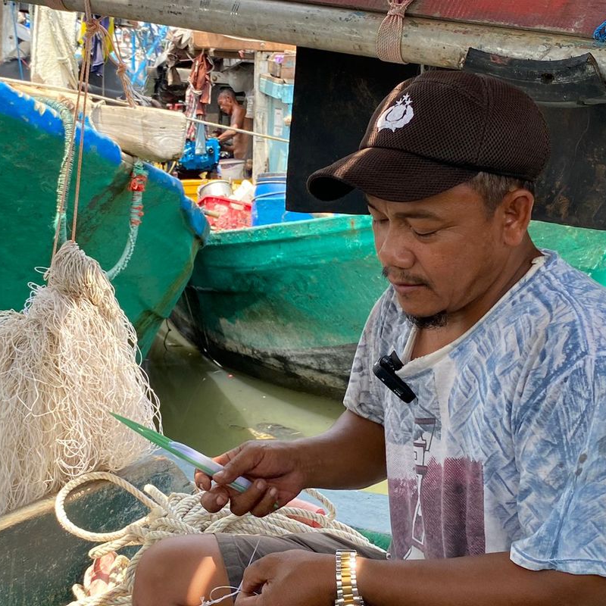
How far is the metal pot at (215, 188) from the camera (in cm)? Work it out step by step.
Endpoints: (197, 191), (232, 187)
True size ≈ 35.8 cm
Size in the image = √((232 − 197)² + (191 − 187)²) = 35 px
Focal length ≈ 870 px
Distance from the camera = focal length × true size ÷ size in the image = 870 × 35.8 ÷ 35 = 889.9 cm
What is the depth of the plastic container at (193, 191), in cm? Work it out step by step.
Endpoints: (180, 181), (208, 181)
True size ≈ 31.7 cm
Size in the image = 208 − 180 = 28 px
Distance from the camera = focal length × true size ÷ size in the image = 870 × 31.7 ÷ 28 = 985.0 cm
